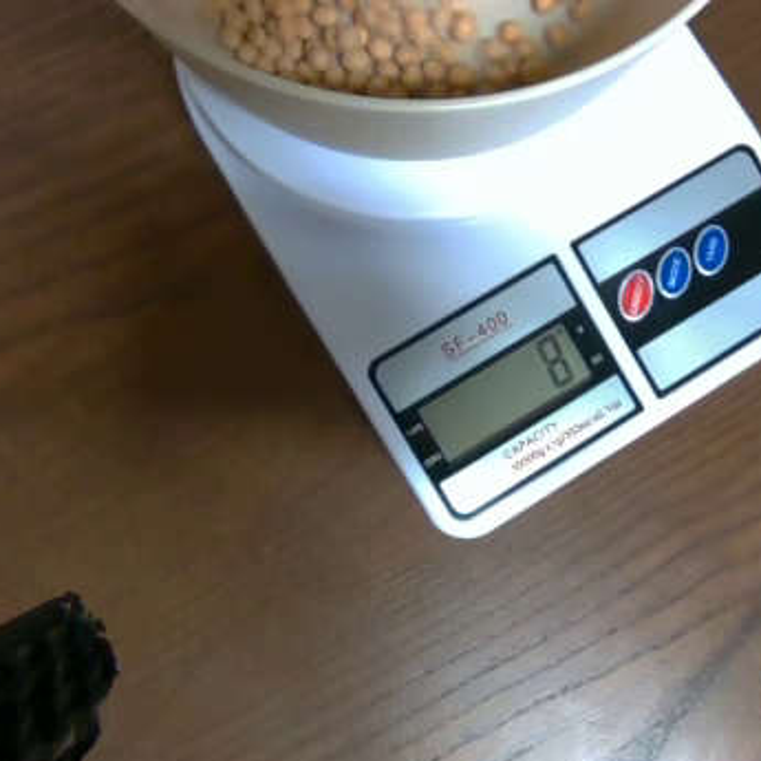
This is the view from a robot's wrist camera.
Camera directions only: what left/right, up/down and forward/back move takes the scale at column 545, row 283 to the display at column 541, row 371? 0.1 inches left, then 1.0 inches down, then 0.0 inches back
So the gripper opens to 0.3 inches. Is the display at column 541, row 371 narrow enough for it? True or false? false
